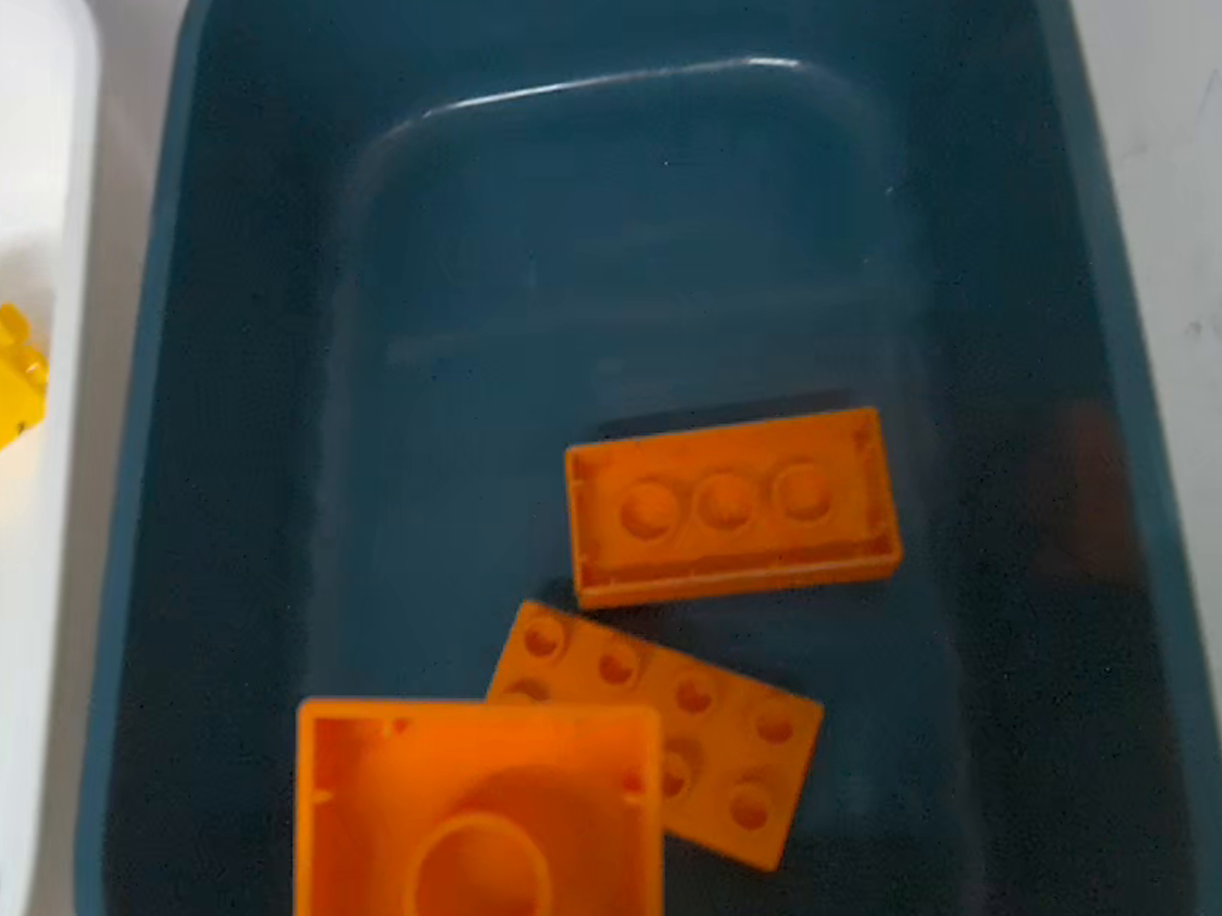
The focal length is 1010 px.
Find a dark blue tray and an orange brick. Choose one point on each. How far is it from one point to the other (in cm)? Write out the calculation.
Dark blue tray: pixel (633, 139), depth: about 25.0 cm
Orange brick: pixel (752, 506), depth: about 20.7 cm
Gap across the image: about 9.0 cm
Depth gap = 25.0 - 20.7 = 4.3 cm
Straight-line distance = sqrt(gap across the image^2 + depth gap^2) = sqrt(9.0^2 + 4.3^2) = 10.0 cm
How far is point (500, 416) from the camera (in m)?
0.23
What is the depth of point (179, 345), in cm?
18.9
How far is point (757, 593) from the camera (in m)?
0.21
